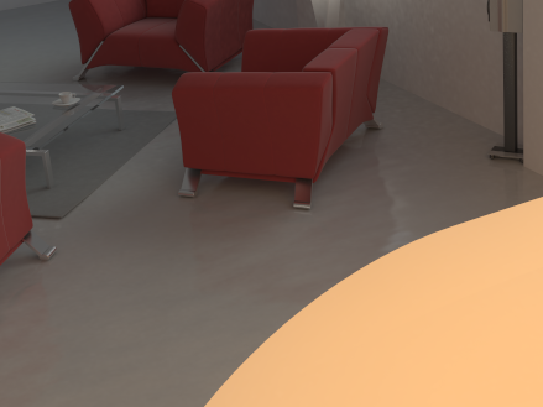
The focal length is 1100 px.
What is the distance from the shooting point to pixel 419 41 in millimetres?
7331

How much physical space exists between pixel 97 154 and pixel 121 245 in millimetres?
1364

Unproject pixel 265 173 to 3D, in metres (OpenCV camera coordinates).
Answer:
(-0.03, -0.17, 6.15)

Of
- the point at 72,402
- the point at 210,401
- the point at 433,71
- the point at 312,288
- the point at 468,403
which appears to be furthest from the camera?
the point at 433,71

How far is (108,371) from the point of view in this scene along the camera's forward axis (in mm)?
4744

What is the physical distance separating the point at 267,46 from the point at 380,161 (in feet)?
3.39

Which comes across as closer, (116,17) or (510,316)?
(510,316)

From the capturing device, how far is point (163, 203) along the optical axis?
20.6 feet

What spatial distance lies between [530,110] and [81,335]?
2768mm

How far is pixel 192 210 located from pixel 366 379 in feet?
15.2

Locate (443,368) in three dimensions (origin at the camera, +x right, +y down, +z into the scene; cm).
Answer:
(23, 22, 150)

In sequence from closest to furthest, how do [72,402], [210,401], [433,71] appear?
[210,401], [72,402], [433,71]

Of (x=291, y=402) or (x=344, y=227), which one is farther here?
(x=344, y=227)

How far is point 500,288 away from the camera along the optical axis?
63.4 inches

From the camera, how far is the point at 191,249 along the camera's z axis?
225 inches

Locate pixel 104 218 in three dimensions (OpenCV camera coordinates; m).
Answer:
(-0.92, 0.08, 6.15)

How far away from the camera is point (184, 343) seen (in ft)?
16.0

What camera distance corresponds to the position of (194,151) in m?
6.29

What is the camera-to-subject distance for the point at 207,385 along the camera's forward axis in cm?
458

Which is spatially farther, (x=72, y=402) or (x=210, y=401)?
(x=72, y=402)

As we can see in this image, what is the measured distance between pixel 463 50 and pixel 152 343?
3.07 meters

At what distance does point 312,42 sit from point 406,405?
17.6 ft

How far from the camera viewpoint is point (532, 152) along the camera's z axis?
20.3ft
